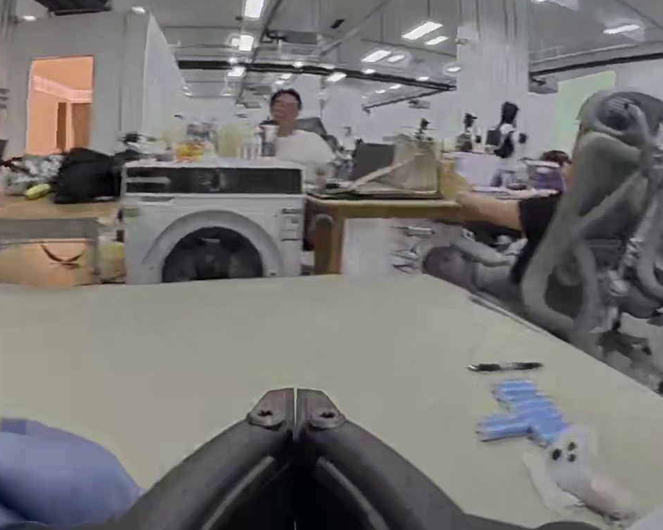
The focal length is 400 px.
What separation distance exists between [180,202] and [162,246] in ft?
0.52

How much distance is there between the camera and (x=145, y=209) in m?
1.13

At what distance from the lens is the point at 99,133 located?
16.460 ft

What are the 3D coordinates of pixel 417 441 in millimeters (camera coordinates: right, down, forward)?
(103, 208, 435)

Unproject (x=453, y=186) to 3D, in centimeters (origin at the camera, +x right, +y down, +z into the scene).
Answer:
(46.3, -28.5, 143.3)

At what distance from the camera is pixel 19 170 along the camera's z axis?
41.62 inches

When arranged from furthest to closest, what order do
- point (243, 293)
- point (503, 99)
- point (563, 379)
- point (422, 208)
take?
point (503, 99), point (422, 208), point (243, 293), point (563, 379)

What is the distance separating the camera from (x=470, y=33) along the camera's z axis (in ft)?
18.41

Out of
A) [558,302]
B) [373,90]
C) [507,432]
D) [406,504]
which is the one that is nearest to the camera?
[406,504]

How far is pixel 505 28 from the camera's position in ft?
17.74

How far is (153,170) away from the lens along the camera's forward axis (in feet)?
3.65

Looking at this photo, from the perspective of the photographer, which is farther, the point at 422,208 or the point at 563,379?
the point at 422,208

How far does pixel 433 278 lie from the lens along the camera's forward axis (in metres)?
1.08

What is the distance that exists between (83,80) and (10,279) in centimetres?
531.1

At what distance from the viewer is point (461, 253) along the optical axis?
1372 millimetres

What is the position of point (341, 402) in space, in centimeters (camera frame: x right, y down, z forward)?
(1.6, 18.2, 51.0)

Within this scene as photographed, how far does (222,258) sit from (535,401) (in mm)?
1035

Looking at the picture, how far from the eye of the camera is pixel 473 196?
4.359 feet

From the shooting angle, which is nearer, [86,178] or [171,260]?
[86,178]

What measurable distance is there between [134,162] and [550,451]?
1242 millimetres

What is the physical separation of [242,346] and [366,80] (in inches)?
304.96

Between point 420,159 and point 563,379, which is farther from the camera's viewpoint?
point 420,159

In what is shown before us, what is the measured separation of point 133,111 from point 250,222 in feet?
17.10
